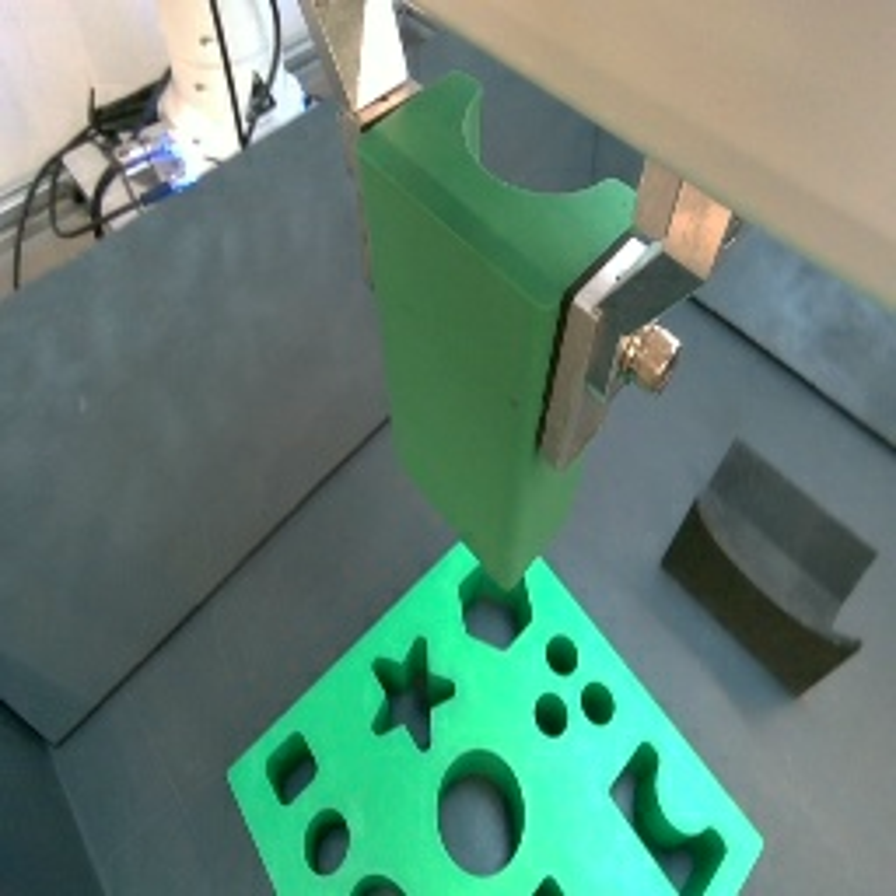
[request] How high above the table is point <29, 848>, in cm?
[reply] approximately 5.1 cm
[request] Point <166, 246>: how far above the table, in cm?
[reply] approximately 14.5 cm
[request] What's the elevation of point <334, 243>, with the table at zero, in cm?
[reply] approximately 10.0 cm
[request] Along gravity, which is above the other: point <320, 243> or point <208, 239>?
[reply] point <208, 239>
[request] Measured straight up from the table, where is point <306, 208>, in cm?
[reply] approximately 12.3 cm
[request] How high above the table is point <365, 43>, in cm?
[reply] approximately 34.3 cm
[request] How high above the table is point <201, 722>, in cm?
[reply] approximately 0.0 cm
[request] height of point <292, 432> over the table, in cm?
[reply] approximately 3.5 cm
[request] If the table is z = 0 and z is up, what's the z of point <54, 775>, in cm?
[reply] approximately 0.0 cm
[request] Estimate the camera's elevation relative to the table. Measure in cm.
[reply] approximately 40.5 cm
